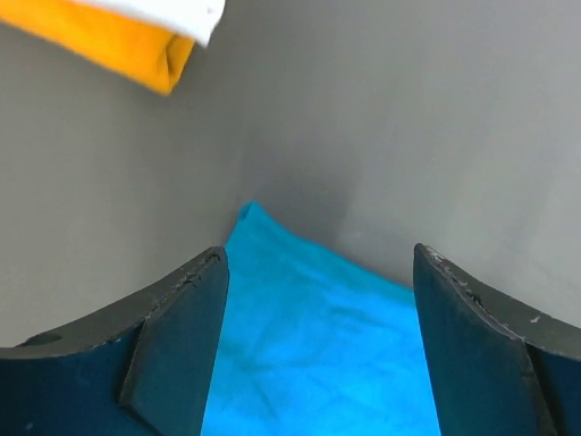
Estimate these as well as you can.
finger-to-cloth at pixel (321, 386) gap:
0.074 metres
